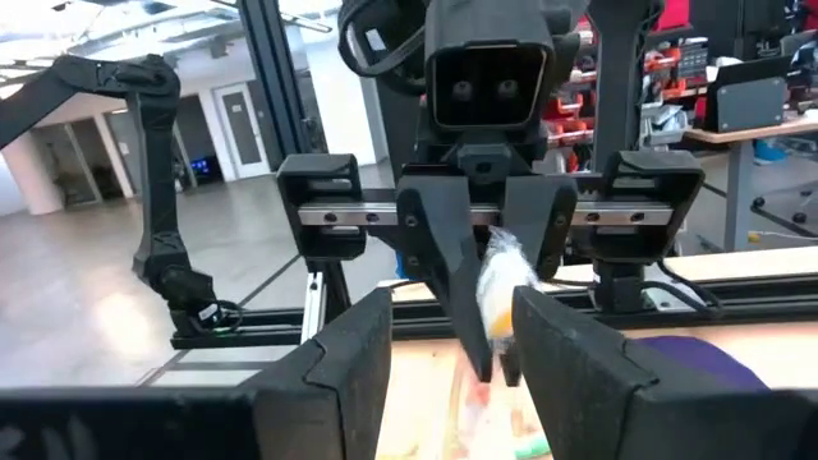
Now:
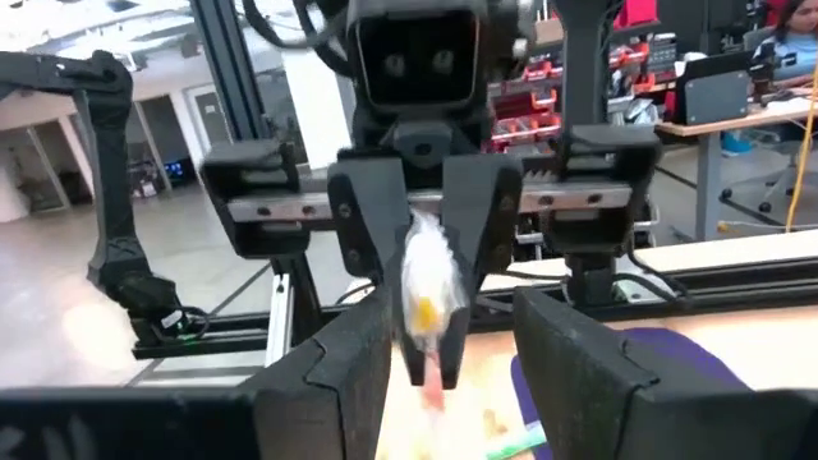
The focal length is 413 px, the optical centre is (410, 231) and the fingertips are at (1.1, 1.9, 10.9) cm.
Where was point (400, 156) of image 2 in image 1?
[465, 174]
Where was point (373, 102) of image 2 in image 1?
[439, 123]
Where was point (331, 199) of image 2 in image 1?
[399, 211]
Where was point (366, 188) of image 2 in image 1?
[434, 202]
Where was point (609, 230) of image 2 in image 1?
[649, 246]
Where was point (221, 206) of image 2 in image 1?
[293, 211]
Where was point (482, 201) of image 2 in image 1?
[539, 218]
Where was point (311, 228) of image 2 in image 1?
[366, 232]
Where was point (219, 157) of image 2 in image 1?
[294, 168]
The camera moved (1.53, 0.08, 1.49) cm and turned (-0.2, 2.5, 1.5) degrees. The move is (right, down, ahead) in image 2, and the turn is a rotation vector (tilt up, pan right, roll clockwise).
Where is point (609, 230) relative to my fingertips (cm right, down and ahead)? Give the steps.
In image 1: (649, 246)
Lens distortion: small
Without the rotation = (649, 246) rotated by (0.2, -2.5, -1.5) degrees = (626, 238)
Parallax in x = 626 - 609 = 17 px
Pixels from centre = 626 - 410 = 216 px
Depth = (focal length · move right - pixels from centre · move ahead) / parallax = (413 · 1.53 - 216 · 1.49) / 17 = (631.89 - 321.84) / 17 = 310.05 / 17 = 18.2 cm
Right of the camera = (x - centre x) · depth / focal length = (609 - 410) · 18.2 / 413 = 8.8 cm
Down from the camera = (y - centre y) · depth / focal length = (230 - 231) · 18.2 / 413 = 0.0 cm
From the fingertips = (right, down, depth) - fingertips = (8.8, 0.0, 18.2) - (1.1, 1.9, 10.9) = (7.7, -1.9, 7.3) cm
If I closed now, would that point be between the fingertips? no
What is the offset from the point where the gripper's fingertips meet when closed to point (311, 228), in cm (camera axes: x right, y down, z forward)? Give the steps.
In image 1: (366, 232)
Lens distortion: small
Without the rotation = (366, 232) rotated by (0.2, -2.5, -1.5) degrees = (348, 232)
Parallax in x = 348 - 311 = 37 px
Pixels from centre = 348 - 410 = -62 px
Depth = (focal length · move right - pixels from centre · move ahead) / parallax = (413 · 1.53 - (-62) · 1.49) / 37 = (631.89 - (-92.38)) / 37 = 724.27 / 37 = 19.6 cm
Right of the camera = (x - centre x) · depth / focal length = (311 - 410) · 19.6 / 413 = -4.7 cm
Down from the camera = (y - centre y) · depth / focal length = (228 - 231) · 19.6 / 413 = -0.1 cm
From the fingertips = (right, down, depth) - fingertips = (-4.7, -0.1, 19.6) - (1.1, 1.9, 10.9) = (-5.8, -2.0, 8.7) cm
If I closed now, would that point be between the fingertips? no
